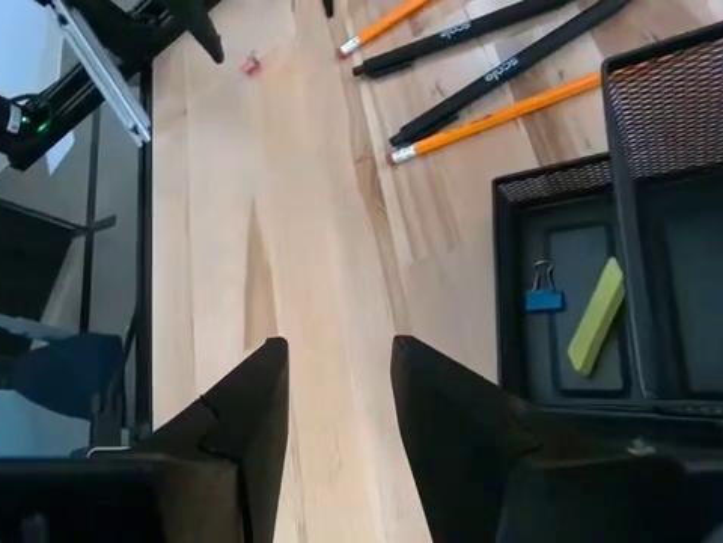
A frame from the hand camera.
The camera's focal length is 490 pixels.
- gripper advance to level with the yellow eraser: 10 cm.
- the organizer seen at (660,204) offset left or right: 15 cm right.
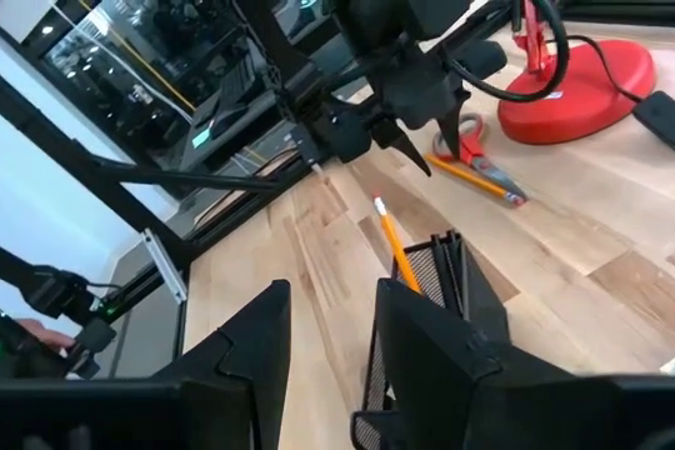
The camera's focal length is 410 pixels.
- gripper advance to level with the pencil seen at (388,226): 20 cm.
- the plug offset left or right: 30 cm right.
